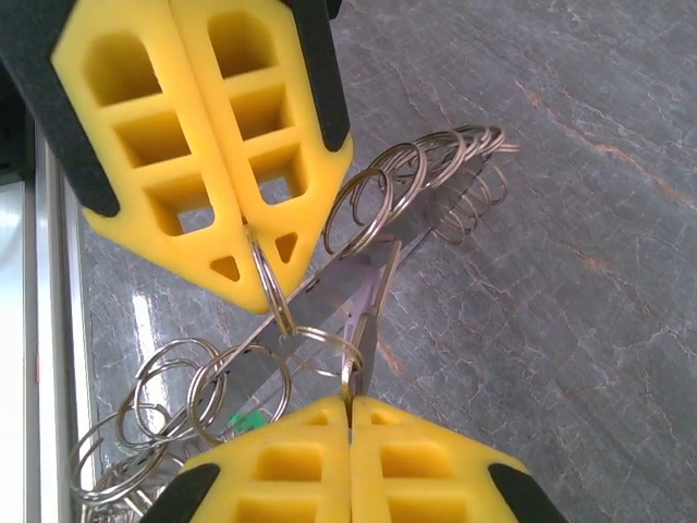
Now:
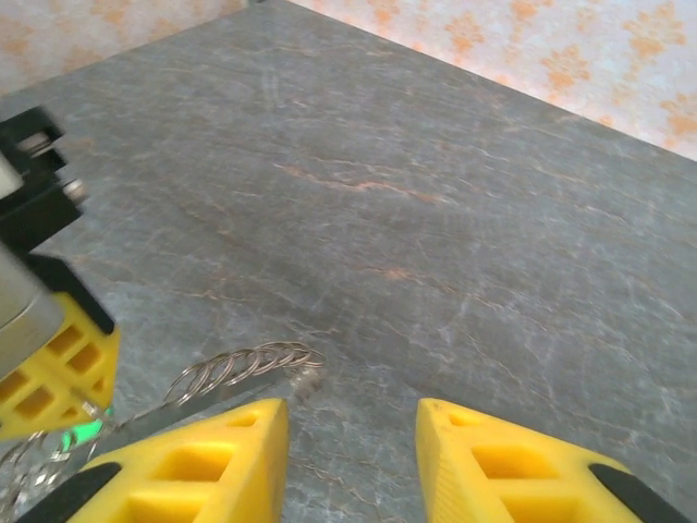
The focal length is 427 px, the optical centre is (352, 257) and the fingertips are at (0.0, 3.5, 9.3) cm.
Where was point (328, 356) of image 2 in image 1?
[491, 316]
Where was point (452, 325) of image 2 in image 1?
[632, 349]
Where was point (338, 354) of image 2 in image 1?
[501, 318]
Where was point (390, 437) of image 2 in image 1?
[517, 421]
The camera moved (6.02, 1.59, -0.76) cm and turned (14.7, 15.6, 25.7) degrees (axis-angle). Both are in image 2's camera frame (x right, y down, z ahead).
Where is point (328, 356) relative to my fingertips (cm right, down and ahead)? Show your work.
In image 1: (491, 316)
Lens distortion: small
With the camera's turn undone = (491, 316) rotated by (-14.7, -15.6, -25.7) degrees = (413, 382)
Disparity in x = 413 - 328 = 85 px
Pixels from centre = 413 - 352 = 61 px
Depth = (focal length * move right - pixels from centre * move ahead) / disparity = (427 * 6.02 - 61 * (-0.76)) / 85 = (2570.54 - (-46.36)) / 85 = 2616.9 / 85 = 30.8 cm
Right of the camera = (x - centre x) * depth / focal length = (328 - 352) * 30.8 / 427 = -1.7 cm
Down from the camera = (y - centre y) * depth / focal length = (356 - 257) * 30.8 / 427 = 7.1 cm
Offset = (right, down, depth) - fingertips = (-1.7, 7.1, 30.8) - (0.0, 3.5, 9.3) = (-1.7, 3.6, 21.5) cm
Would the fingertips close on that exact spot? no
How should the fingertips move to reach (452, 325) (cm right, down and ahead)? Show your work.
In image 1: (632, 349)
Lens distortion: small
With the camera's turn undone = (632, 349) rotated by (-14.7, -15.6, -25.7) degrees = (533, 348)
Disparity in x = 533 - 452 = 81 px
Pixels from centre = 533 - 352 = 181 px
Depth = (focal length * move right - pixels from centre * move ahead) / disparity = (427 * 6.02 - 181 * (-0.76)) / 81 = (2570.54 - (-137.56)) / 81 = 2708.1 / 81 = 33.4 cm
Right of the camera = (x - centre x) * depth / focal length = (452 - 352) * 33.4 / 427 = 7.8 cm
Down from the camera = (y - centre y) * depth / focal length = (325 - 257) * 33.4 / 427 = 5.3 cm
Offset = (right, down, depth) - fingertips = (7.8, 5.3, 33.4) - (0.0, 3.5, 9.3) = (7.8, 1.8, 24.1) cm
Would the fingertips close on that exact spot? no
